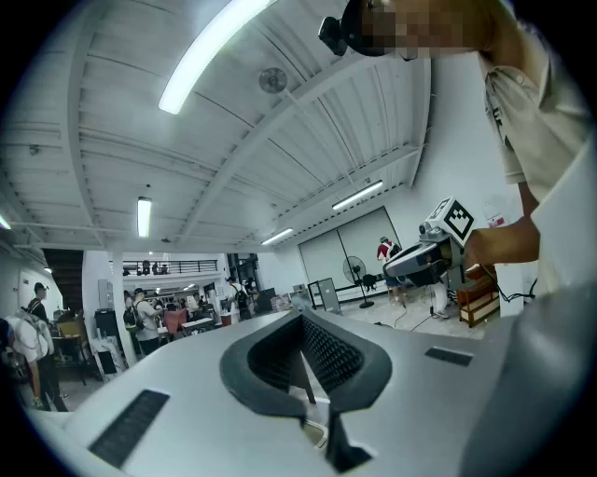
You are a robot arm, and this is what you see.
### Could you check which is nearer to the camera, the point at 267,308 or the point at 192,320?
Options: the point at 267,308 | the point at 192,320
the point at 192,320

### Estimate the camera's range to the point at 294,156.
Options: 21 ft | 14 ft | 6 ft | 9 ft
6 ft

### Calculate the distance from the point at 287,161 to the point at 307,185.
Options: 2 ft | 3 ft
3 ft

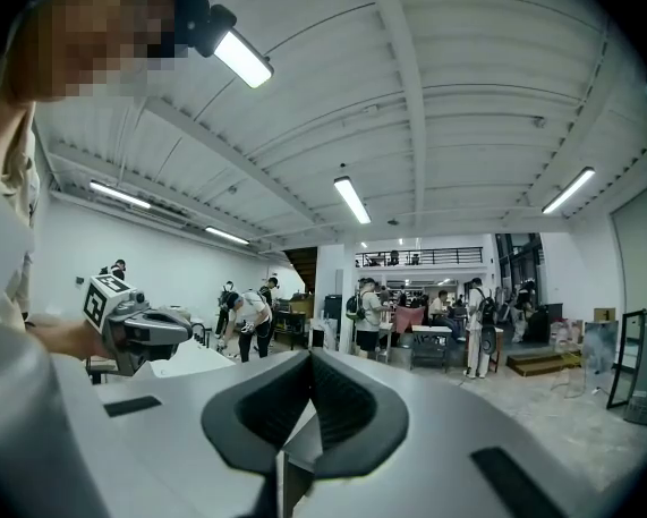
### Could you check which is nearer to the camera, the point at 406,356 or the point at 332,158?
Options: the point at 406,356 | the point at 332,158
the point at 332,158

### Estimate the camera's range to the point at 371,211.
Options: 11 ft | 16 ft
11 ft

### Calculate the distance from the point at 297,194 to the point at 377,154.
Options: 7 ft | 5 ft
5 ft

